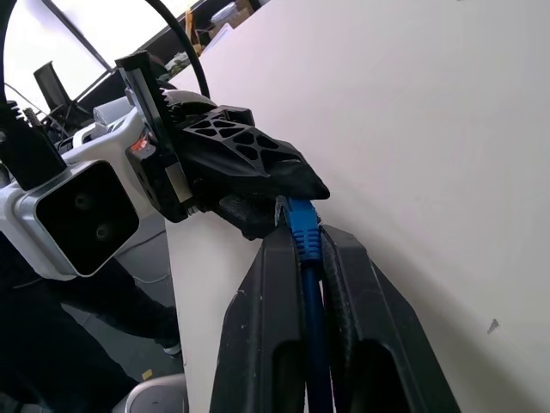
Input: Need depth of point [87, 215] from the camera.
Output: 14.4 cm
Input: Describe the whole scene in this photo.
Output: Two black robot grippers meet over a plain white tabletop, with a blue cable between them. A white robot arm with a dark camera-like panel is on the left. Behind it are a person's dark-clothed legs, a grey floor and some clutter near bright windows.
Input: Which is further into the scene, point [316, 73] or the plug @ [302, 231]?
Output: Point [316, 73]
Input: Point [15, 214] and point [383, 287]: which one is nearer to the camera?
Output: Point [383, 287]
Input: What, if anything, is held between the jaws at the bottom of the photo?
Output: The jaws are holding a blue cable near its connector end.
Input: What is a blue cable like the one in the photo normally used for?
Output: Connecting devices to a network
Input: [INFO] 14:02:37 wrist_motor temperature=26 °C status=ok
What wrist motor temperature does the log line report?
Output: The log line reports a wrist motor temperature of 26 °C.
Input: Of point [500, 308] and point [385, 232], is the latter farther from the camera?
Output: Yes
